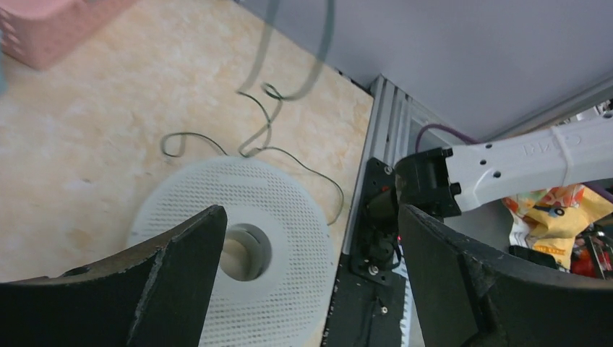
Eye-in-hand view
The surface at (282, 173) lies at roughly 35.0 centimeters from the camera.
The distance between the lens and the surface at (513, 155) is 32.0 centimeters.
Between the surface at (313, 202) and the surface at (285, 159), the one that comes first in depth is the surface at (313, 202).
